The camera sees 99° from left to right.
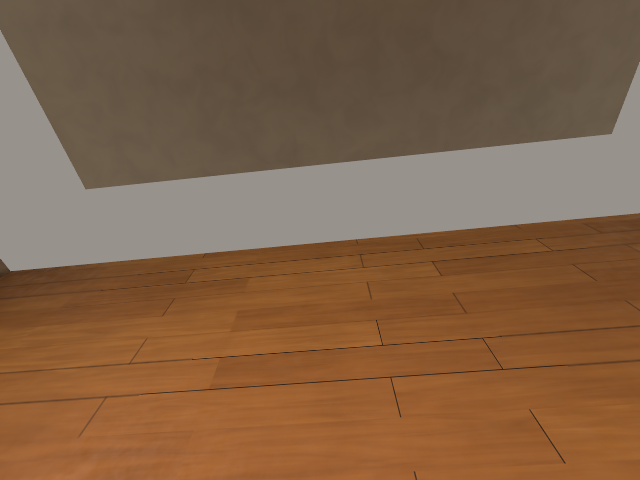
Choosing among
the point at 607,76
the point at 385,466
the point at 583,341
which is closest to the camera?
the point at 385,466

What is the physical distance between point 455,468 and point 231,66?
376.1 cm

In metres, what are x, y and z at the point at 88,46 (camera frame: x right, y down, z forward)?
(-2.552, -2.133, 3.008)

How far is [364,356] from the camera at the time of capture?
100.1cm

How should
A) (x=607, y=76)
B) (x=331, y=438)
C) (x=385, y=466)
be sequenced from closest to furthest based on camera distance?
1. (x=385, y=466)
2. (x=331, y=438)
3. (x=607, y=76)

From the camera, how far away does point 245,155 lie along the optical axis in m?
3.578

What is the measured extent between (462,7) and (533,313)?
10.875 feet

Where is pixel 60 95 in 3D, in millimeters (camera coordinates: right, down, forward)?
(-3077, -1713, 3236)

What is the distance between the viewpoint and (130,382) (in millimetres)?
1007

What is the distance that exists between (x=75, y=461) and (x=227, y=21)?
12.002 ft

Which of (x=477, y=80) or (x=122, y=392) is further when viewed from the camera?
(x=477, y=80)

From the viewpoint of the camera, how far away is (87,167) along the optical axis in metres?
3.645

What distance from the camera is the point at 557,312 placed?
1086mm

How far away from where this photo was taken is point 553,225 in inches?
65.68

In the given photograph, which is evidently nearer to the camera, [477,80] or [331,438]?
[331,438]

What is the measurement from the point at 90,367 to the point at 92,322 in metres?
0.321

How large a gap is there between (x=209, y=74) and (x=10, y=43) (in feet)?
7.029

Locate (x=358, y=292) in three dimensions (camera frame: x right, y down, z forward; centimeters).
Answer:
(18.5, 25.3, 131.4)

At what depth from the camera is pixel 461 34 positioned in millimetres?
2970

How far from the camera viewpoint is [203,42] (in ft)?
9.827

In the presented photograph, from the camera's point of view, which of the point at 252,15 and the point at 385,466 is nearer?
the point at 385,466

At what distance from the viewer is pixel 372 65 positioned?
3.104m

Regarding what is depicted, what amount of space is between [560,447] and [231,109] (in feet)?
12.360
